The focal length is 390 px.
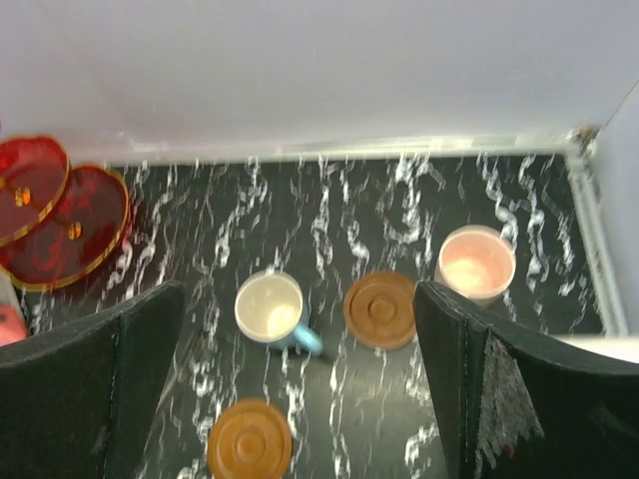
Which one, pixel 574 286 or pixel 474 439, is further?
pixel 574 286

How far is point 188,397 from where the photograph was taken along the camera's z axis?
21.05 inches

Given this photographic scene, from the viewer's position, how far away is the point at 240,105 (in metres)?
0.630

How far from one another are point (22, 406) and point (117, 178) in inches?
27.22

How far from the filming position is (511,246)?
0.561 m

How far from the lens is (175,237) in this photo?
651mm

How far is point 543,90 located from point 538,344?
1.970ft

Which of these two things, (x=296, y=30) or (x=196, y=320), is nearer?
(x=296, y=30)

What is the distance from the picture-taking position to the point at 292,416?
507 mm

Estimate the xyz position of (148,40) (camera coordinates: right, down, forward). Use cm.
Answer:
(-23.6, -27.9, 53.4)

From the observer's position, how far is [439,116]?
0.618 meters

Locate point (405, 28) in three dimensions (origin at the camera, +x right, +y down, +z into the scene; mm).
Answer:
(108, -270, 490)

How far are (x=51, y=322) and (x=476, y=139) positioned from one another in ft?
2.456

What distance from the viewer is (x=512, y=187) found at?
0.602m

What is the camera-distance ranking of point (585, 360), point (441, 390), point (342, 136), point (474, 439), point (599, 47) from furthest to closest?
point (342, 136) → point (599, 47) → point (441, 390) → point (474, 439) → point (585, 360)

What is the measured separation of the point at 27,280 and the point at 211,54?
1.572 feet

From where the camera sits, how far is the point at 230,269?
2.001 feet
